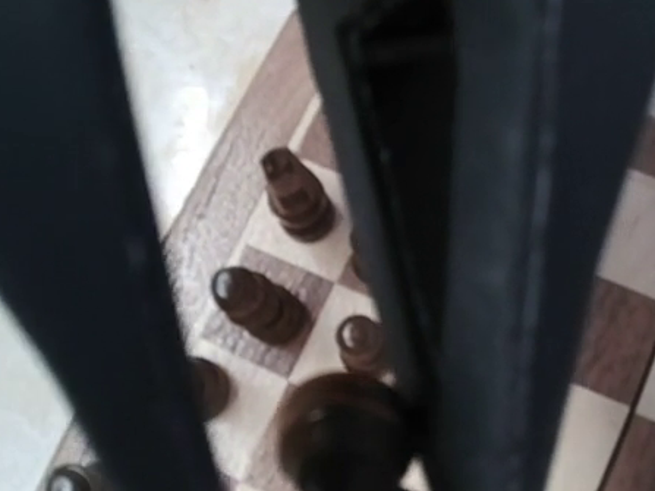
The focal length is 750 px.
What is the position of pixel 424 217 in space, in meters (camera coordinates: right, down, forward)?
(0.011, -0.003, 0.085)

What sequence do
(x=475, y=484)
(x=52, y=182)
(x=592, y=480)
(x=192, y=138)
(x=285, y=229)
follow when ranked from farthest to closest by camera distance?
(x=192, y=138), (x=285, y=229), (x=592, y=480), (x=475, y=484), (x=52, y=182)

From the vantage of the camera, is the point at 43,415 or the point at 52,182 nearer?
the point at 52,182

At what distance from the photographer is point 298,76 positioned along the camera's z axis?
0.23 m

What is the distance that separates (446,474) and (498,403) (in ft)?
0.06

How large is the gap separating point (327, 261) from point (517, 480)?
0.492 feet

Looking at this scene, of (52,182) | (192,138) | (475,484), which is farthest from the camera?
(192,138)

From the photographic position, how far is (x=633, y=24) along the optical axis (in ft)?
0.17

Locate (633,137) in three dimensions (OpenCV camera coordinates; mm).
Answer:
(25, -9, 57)

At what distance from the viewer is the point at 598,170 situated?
0.06m

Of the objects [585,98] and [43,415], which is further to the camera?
[43,415]

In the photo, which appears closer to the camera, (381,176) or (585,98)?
(585,98)

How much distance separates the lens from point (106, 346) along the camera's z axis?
49mm

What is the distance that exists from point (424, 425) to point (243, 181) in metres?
0.15

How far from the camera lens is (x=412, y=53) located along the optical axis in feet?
0.29

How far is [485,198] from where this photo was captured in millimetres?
62

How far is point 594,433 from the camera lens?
188 millimetres

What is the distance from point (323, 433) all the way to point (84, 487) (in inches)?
4.18

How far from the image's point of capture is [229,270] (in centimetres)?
17.6

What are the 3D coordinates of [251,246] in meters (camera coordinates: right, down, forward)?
(-0.023, 0.000, 0.221)

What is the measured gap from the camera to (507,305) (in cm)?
6.1

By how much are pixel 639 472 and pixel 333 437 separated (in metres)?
0.14

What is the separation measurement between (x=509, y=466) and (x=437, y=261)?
0.083 feet
